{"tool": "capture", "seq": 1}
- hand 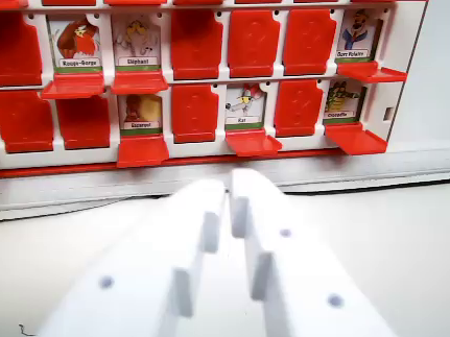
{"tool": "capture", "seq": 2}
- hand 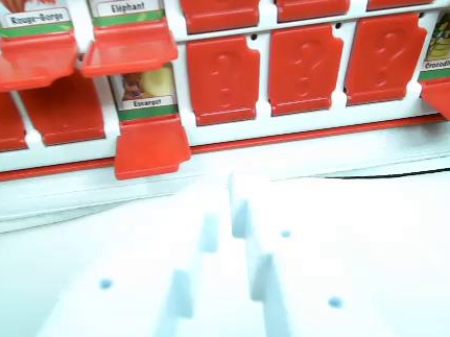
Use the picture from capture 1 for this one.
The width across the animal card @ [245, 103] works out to twenty-four millimetres.
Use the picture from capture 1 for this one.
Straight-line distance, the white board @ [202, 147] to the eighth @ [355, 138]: ninety-four millimetres.
